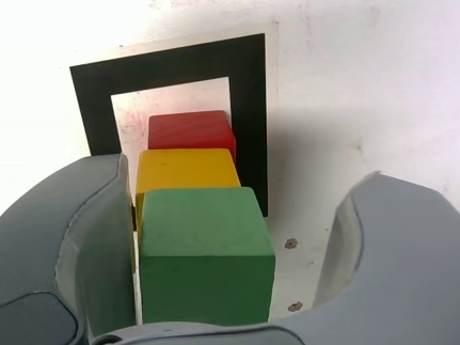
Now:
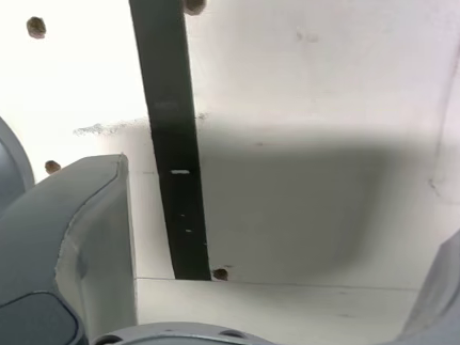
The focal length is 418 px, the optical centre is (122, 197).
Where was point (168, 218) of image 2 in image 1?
out of view
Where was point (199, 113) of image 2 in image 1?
out of view
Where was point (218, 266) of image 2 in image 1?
out of view
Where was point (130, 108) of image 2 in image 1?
out of view
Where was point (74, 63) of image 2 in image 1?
out of view
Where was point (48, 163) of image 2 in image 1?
out of view
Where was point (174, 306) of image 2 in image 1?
out of view
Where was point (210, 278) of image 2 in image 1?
out of view
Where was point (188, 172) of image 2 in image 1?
out of view
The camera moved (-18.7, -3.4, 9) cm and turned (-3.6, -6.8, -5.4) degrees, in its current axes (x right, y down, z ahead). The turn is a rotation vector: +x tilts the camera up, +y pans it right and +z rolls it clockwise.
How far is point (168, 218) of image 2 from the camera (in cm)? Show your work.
Same point in image 1: out of view, so can't triangulate
Estimated depth ≈ 20.8 cm
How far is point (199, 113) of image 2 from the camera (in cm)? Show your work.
Same point in image 1: out of view, so can't triangulate
Estimated depth ≈ 17.4 cm
